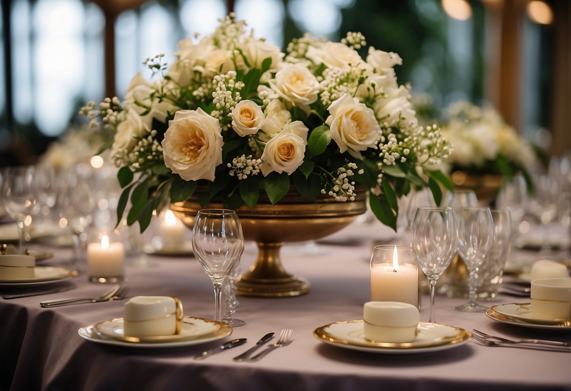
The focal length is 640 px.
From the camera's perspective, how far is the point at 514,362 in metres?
1.15

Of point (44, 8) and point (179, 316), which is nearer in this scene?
point (179, 316)

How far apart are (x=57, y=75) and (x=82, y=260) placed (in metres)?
8.15

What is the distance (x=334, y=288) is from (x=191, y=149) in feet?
1.97

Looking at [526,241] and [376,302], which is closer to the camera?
[376,302]

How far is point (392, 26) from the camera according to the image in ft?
46.2

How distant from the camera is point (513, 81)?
895 centimetres

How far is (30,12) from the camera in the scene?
9266mm

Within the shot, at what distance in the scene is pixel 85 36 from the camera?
993cm

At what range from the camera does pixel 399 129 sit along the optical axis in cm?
176

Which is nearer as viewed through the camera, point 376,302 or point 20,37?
point 376,302

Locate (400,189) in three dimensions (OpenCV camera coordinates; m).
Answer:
(0.32, -0.02, 1.78)

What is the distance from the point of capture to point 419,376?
1.05m

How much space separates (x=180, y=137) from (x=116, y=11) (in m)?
8.87

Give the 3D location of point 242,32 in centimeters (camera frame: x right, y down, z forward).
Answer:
(-12, -47, 186)

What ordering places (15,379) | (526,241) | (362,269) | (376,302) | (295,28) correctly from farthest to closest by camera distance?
(295,28) → (526,241) → (362,269) → (15,379) → (376,302)

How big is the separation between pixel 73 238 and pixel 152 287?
1.79 ft

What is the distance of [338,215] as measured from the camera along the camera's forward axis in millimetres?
1696

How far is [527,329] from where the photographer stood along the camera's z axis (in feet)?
4.53

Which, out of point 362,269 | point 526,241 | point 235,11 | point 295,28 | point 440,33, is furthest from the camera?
point 440,33

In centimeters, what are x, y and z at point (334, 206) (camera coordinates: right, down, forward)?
(13, 3, 168)

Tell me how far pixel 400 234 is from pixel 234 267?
1.02m

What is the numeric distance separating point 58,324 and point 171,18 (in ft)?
30.0
